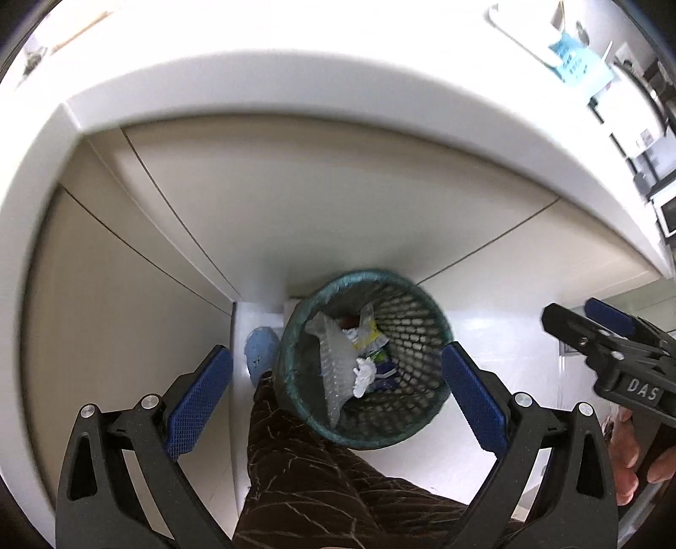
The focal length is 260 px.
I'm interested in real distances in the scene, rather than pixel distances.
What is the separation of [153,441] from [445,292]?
568 mm

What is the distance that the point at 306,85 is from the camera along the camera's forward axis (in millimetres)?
106

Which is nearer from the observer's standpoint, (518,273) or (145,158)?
(145,158)

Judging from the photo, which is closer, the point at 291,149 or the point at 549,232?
the point at 291,149

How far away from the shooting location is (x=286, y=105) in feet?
0.402

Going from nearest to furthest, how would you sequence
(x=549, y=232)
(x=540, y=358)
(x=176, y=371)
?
(x=549, y=232), (x=176, y=371), (x=540, y=358)

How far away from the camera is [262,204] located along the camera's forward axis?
9.91 inches

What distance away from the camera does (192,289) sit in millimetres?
410

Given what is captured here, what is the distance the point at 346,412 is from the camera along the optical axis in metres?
0.423

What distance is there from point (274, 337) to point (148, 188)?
63.4 cm

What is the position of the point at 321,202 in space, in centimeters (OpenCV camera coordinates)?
(-1.4, -7.3, 24.7)

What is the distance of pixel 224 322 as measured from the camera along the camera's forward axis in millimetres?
654

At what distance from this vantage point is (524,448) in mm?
45

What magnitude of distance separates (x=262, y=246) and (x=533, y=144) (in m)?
0.333

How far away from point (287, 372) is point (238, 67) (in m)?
0.335

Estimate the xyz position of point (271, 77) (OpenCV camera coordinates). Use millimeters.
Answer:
(-32, -101, 99)

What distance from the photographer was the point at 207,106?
0.386ft
